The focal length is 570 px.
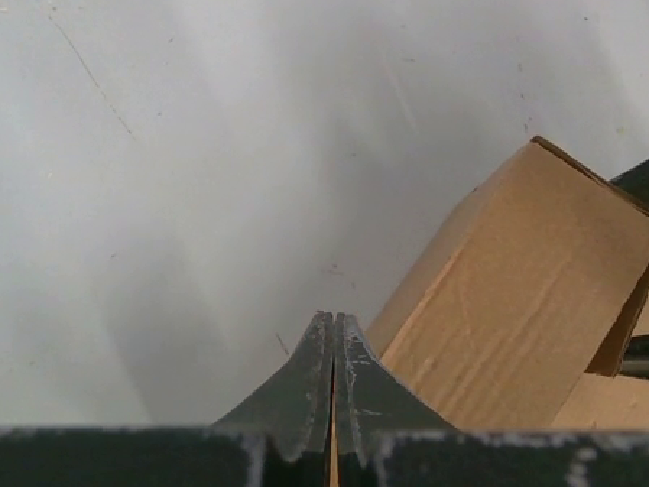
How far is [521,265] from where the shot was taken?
0.163 meters

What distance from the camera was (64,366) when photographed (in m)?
0.228

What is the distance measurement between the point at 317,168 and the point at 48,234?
0.116 meters

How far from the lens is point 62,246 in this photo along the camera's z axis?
234 mm

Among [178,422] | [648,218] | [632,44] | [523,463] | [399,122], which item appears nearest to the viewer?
[523,463]

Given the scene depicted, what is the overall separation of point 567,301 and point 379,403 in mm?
100

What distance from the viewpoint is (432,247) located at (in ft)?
0.745

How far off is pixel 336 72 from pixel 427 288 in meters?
0.136

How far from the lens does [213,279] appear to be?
0.241 m

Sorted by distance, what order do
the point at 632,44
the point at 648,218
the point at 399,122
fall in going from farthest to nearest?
the point at 632,44 > the point at 399,122 > the point at 648,218

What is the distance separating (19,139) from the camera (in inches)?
9.32

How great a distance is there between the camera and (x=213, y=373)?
236 mm

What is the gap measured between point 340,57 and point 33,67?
0.134 metres

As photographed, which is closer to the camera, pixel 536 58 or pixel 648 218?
pixel 648 218

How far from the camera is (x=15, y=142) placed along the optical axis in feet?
0.775

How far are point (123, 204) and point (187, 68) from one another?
0.067m

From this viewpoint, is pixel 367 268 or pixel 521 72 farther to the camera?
pixel 521 72

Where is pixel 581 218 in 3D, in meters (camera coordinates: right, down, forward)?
(0.079, -0.008, 0.170)

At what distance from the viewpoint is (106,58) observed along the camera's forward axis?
246mm

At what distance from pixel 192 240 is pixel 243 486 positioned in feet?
0.706

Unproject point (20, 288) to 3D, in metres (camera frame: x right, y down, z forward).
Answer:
(-0.123, 0.018, 0.229)

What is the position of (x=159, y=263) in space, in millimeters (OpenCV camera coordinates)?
(-69, 9, 239)

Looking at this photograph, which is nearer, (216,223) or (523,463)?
(523,463)
